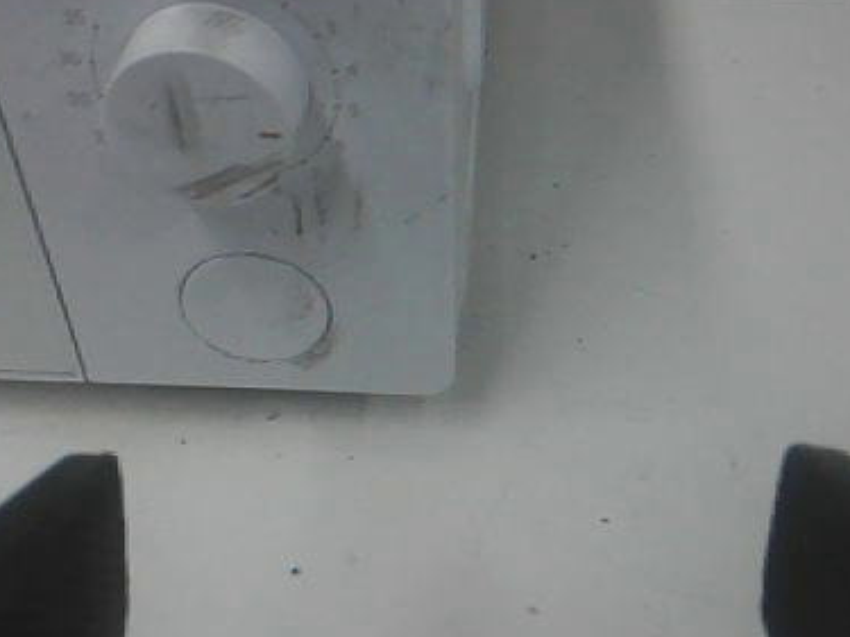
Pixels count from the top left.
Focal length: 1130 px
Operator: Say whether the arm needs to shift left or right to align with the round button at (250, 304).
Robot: Left, judging by the image.
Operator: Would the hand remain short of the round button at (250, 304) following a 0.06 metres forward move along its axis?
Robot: Yes.
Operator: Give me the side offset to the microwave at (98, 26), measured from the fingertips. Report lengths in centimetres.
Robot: Should be 6.4 centimetres left.
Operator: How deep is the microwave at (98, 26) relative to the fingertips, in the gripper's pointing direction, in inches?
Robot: 4.6 inches.
